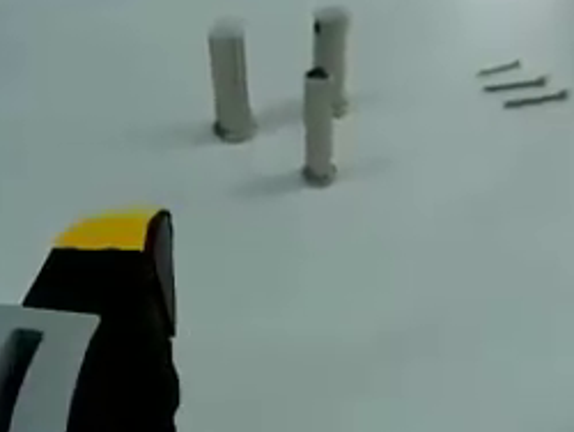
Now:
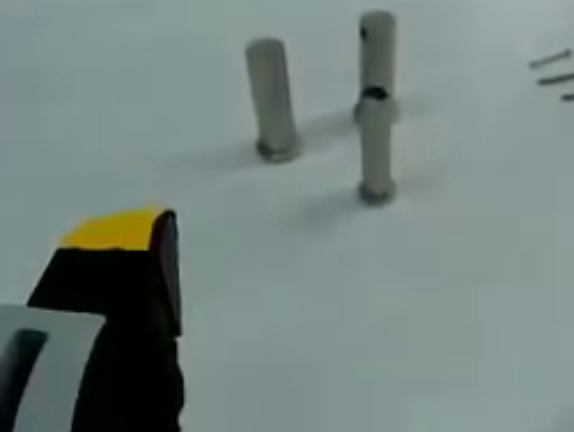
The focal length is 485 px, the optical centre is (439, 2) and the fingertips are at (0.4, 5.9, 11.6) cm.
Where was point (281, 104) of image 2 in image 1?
[238, 90]
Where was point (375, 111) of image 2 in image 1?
[316, 92]
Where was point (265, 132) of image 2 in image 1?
[221, 115]
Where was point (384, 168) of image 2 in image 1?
[325, 153]
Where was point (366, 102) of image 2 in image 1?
[309, 83]
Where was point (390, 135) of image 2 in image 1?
[332, 122]
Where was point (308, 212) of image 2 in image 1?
[256, 189]
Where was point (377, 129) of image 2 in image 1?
[319, 114]
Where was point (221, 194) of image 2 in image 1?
[178, 169]
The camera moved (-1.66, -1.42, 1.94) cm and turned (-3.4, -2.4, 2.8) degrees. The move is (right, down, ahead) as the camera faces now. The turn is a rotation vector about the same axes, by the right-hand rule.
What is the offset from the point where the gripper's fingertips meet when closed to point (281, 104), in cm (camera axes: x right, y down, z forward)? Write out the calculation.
Match in image 1: (238, 90)
Lens distortion: too large to triangulate
Estimated depth ≈ 22.7 cm
Right of the camera ≈ -7.8 cm
Down from the camera ≈ 5.0 cm
From the fingertips = (right, down, depth) − fingertips = (-7.8, 5.0, 22.7) − (0.4, 5.9, 11.6) = (-8.2, -0.9, 11.1) cm
Between the fingers? no
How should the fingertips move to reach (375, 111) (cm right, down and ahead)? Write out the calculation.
Match in image 1: (316, 92)
Lens distortion: small
With the camera's turn undone = (316, 92) rotated by (3.4, 2.4, -2.8) degrees = (342, 67)
Shift in y = 67 − 111 = -44 px
Pixels from centre = 67 − 2 = 65 px
Depth = (focal length × move down − pixels from centre × move ahead) ÷ shift = (485 × (-1.42) − 65 × 1.94) ÷ (-44) = (-688.7 − 126.1) ÷ (-44) = -814.8 ÷ (-44) = 18.5 cm
Right of the camera = (x − centre x) × depth ÷ focal length = (375 − 439) × 18.5 ÷ 485 = -2.4 cm
Down from the camera = (y − centre y) × depth ÷ focal length = (111 − 2) × 18.5 ÷ 485 = 4.2 cm
From the fingertips = (right, down, depth) − fingertips = (-2.4, 4.2, 18.5) − (0.4, 5.9, 11.6) = (-2.8, -1.7, 6.9) cm
Between the fingers? no
